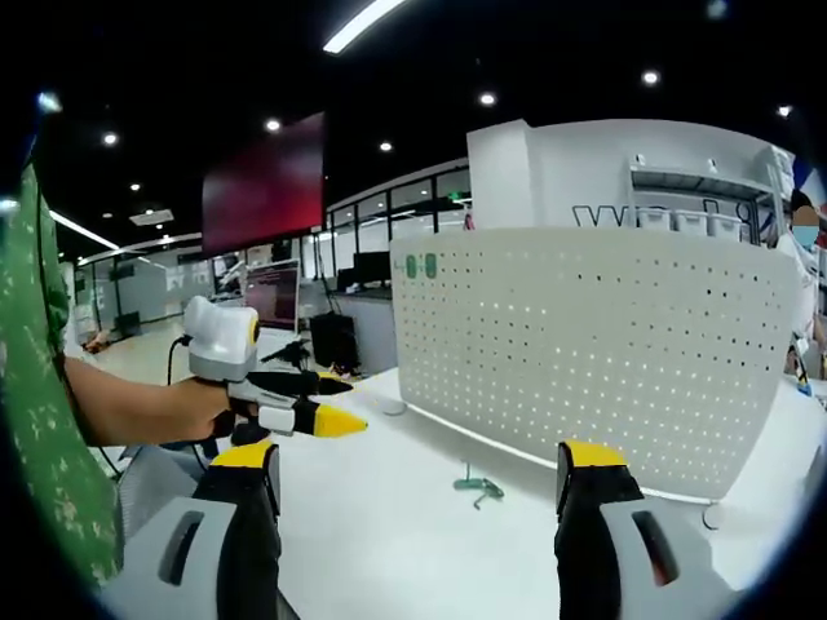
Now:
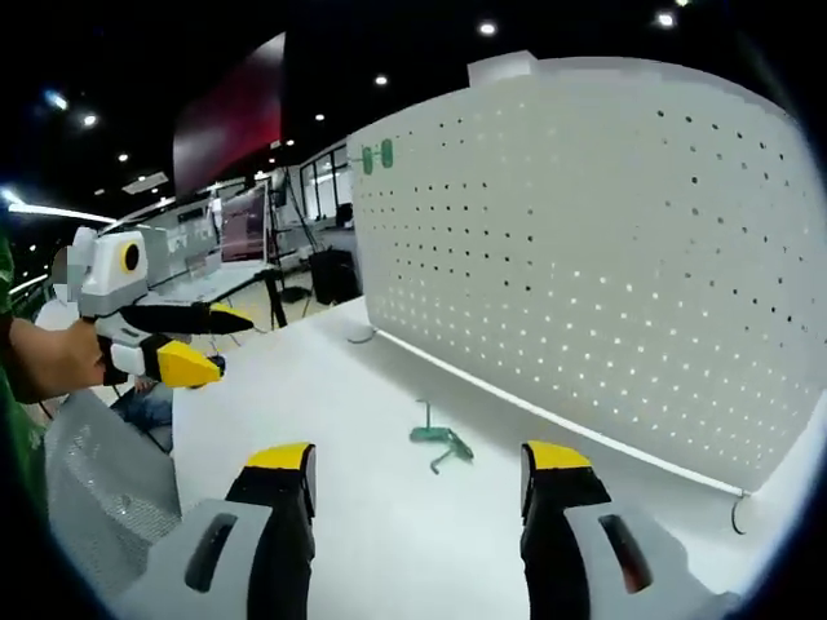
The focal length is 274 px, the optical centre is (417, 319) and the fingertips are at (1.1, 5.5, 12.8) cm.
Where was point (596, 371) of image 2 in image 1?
[605, 421]
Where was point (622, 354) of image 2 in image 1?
[623, 407]
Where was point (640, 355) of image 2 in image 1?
[635, 407]
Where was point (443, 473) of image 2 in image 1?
[483, 509]
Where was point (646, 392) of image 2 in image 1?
[641, 432]
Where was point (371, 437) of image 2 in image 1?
[423, 488]
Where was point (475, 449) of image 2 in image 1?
[506, 490]
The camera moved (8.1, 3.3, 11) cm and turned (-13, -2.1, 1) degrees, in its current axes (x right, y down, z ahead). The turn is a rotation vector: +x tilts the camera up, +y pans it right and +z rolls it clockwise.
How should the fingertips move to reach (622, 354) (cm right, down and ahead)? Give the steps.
Match in image 1: (623, 407)
Lens distortion: too large to triangulate
Depth by eye ≈ 20.0 cm
Right of the camera ≈ 18.9 cm
Down from the camera ≈ 3.2 cm
From the fingertips = (right, down, depth) - fingertips = (18.9, 3.2, 20.0) - (1.1, 5.5, 12.8) = (17.8, -2.3, 7.2) cm
Between the fingers? no
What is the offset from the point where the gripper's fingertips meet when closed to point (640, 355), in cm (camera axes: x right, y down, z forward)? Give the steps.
Match in image 1: (635, 407)
Lens distortion: too large to triangulate
Depth by eye ≈ 18.5 cm
Right of the camera ≈ 20.1 cm
Down from the camera ≈ 3.3 cm
From the fingertips = (right, down, depth) - fingertips = (20.1, 3.3, 18.5) - (1.1, 5.5, 12.8) = (19.0, -2.2, 5.7) cm
Between the fingers? no
